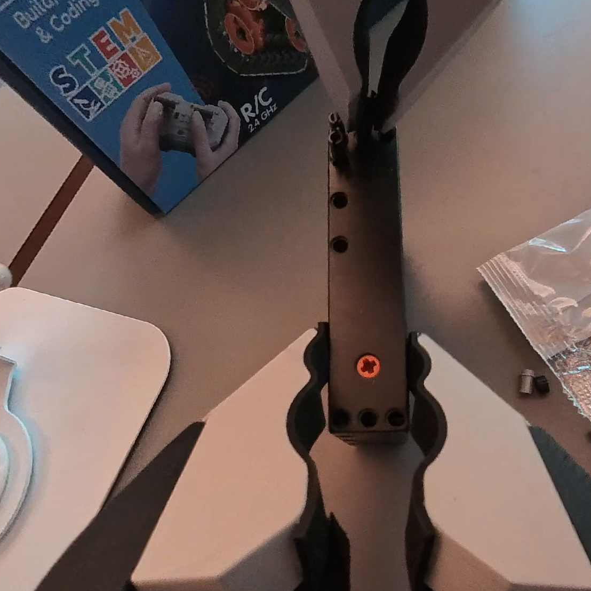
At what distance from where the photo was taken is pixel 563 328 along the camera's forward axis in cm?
15.5

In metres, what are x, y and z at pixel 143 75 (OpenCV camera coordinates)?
(-0.070, -0.102, 0.251)

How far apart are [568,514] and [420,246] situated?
166 mm

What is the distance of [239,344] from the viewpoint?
0.23 m

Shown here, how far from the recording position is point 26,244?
0.34 meters

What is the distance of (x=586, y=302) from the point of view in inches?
6.16

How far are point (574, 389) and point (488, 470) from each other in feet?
0.31

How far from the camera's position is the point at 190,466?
0.08 meters

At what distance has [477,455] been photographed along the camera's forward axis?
0.08m

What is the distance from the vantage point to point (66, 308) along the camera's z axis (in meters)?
0.29

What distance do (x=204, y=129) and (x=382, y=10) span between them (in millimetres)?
141

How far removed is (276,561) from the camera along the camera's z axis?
0.06 m

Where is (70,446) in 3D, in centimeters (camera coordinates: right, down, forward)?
(-11.4, 8.1, 23.3)

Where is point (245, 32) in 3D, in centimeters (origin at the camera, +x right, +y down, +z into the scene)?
(-2.2, -13.3, 26.7)

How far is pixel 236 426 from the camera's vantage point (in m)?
0.09
